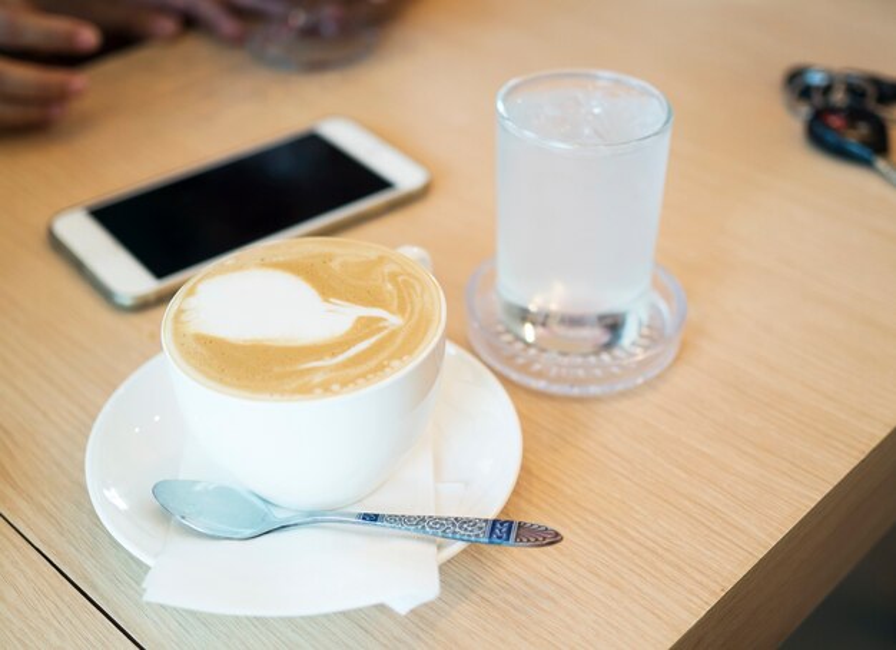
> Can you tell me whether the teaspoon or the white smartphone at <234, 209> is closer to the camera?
The teaspoon.
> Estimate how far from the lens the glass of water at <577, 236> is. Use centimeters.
54.1 cm.
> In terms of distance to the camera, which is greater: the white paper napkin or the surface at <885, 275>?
The surface at <885, 275>.
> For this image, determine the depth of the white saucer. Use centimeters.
50.5 cm.
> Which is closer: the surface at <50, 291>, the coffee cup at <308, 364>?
The coffee cup at <308, 364>.
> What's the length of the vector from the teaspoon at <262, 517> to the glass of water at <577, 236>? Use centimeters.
15.2 cm.
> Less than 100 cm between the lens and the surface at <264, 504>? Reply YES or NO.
YES.
